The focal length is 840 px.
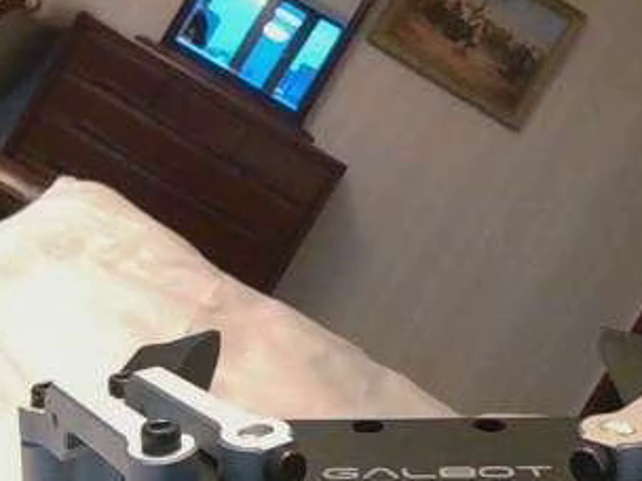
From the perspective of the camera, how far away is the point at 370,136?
12.047 ft

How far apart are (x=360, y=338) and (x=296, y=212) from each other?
85.8 centimetres

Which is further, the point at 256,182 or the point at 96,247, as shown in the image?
the point at 256,182

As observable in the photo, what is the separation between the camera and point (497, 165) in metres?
3.710

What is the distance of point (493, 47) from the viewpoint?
3.616 metres

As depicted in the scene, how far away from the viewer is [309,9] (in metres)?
3.543

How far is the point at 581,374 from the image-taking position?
387.0 centimetres

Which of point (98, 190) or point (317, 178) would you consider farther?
point (317, 178)

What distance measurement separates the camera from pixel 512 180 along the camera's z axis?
146.59 inches

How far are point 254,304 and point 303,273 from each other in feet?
7.153

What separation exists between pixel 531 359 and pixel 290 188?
4.822ft

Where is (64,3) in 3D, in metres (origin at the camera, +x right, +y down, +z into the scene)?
(-0.927, -0.862, 2.990)

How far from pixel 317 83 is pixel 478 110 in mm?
729

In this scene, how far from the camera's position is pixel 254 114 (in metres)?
3.140

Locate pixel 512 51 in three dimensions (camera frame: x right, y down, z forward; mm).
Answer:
(854, -845, 3623)

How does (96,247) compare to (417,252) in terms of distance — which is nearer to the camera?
(96,247)

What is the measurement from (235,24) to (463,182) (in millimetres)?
1224

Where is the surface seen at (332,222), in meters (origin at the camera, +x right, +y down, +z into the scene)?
(0.055, -0.086, 3.730)

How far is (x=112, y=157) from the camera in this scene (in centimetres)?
316.0

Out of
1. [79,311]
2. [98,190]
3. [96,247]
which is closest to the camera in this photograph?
[79,311]

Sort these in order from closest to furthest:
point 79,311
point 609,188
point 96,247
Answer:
point 79,311
point 96,247
point 609,188

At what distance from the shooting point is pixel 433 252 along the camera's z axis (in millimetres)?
3765

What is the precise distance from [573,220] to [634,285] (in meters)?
0.428
